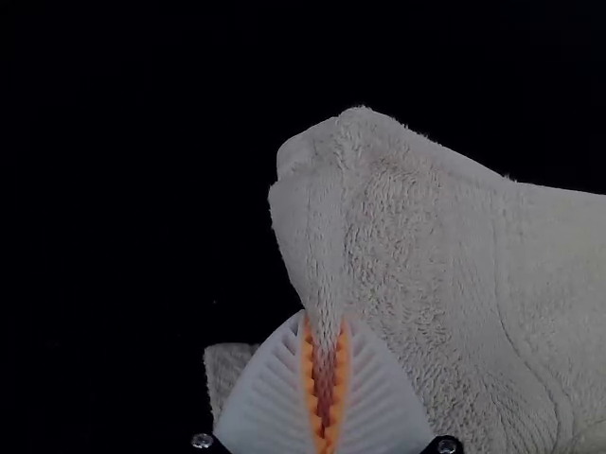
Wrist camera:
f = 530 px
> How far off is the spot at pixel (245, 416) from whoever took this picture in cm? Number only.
9.5
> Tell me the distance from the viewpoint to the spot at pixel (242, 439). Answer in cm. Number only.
9.0
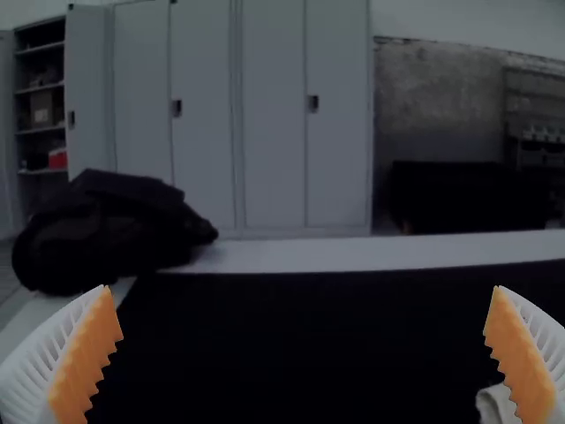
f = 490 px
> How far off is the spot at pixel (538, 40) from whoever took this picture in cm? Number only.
373.6
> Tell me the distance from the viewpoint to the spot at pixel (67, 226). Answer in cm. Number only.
79.7
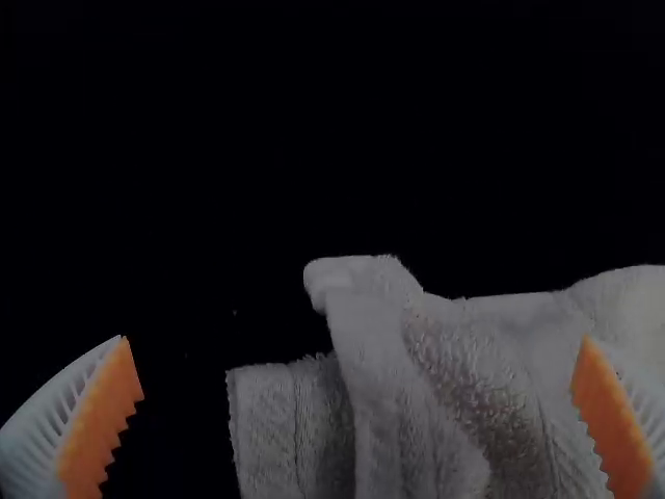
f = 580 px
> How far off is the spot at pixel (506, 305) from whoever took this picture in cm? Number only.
17.1
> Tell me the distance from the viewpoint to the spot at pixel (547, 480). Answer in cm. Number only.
14.0
